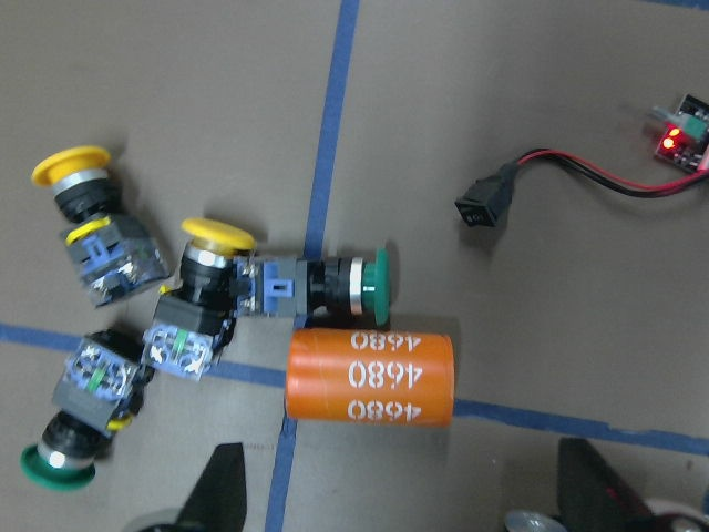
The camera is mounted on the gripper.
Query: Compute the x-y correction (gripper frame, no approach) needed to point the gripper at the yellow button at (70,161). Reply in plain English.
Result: Shift 15.8 cm left and 9.9 cm up.
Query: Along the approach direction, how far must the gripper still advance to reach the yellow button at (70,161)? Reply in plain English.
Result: About 10.9 cm.
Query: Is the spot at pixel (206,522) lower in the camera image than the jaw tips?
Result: Yes.
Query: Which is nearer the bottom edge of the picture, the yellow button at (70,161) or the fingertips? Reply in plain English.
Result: The fingertips are nearer the bottom of the picture than the yellow button at (70,161).
